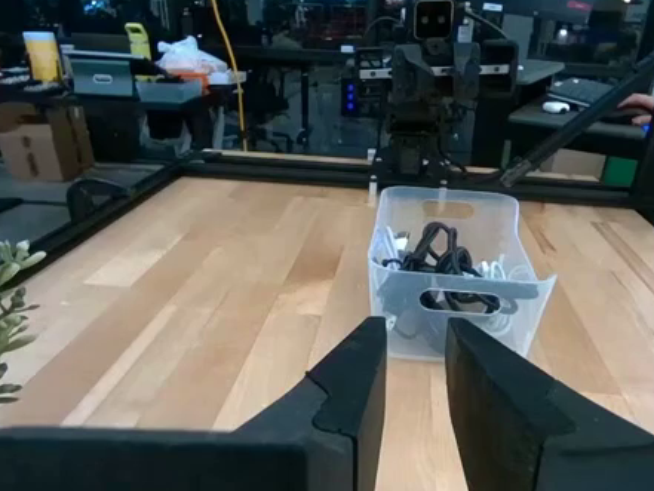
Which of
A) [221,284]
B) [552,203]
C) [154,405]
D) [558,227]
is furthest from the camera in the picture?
[552,203]

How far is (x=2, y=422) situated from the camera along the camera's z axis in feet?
1.111

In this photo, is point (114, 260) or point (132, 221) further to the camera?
point (132, 221)

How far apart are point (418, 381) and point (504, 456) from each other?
0.313 m

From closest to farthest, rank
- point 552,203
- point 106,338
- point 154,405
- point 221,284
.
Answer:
1. point 154,405
2. point 106,338
3. point 221,284
4. point 552,203

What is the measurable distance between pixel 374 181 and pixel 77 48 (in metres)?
2.278

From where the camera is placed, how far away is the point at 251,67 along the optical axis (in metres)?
2.965

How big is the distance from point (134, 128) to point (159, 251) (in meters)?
2.888

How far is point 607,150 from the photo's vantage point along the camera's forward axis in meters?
0.976

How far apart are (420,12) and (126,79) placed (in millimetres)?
2148

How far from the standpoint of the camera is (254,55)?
2.935m

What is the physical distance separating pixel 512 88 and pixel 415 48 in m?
0.121

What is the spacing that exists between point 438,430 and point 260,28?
116.38 inches

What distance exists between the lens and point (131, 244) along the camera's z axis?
606mm

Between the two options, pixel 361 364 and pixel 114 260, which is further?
pixel 114 260

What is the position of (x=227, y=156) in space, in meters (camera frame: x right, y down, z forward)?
(-0.182, -0.166, 0.920)

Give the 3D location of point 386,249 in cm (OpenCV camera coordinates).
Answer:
(6.1, 0.5, 47.9)

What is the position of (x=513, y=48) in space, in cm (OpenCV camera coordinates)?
(21.5, -22.7, 53.5)

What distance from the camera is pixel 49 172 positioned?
10.776 ft

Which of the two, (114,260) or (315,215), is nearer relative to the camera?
(114,260)

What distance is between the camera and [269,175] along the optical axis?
84.4 cm

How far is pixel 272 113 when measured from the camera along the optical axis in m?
3.071

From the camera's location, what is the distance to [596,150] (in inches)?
38.62
